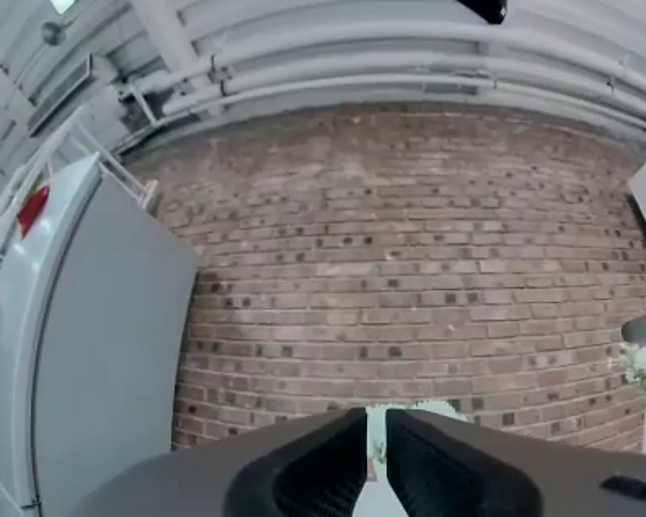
What's the camera depth reading for point x=253, y=279 in mm? A rough figure will do. Answer: 965
Which has the larger depth value, point x=542, y=232 or point x=438, y=128? Answer: point x=438, y=128
Which is at a greater distance from the camera, point x=472, y=234 or point x=472, y=108? Answer: point x=472, y=108
closer to camera: point x=369, y=92 or point x=478, y=152? Answer: point x=478, y=152
Point x=472, y=234 is how far from point x=542, y=232 in mm? A rough figure will do. Answer: 325
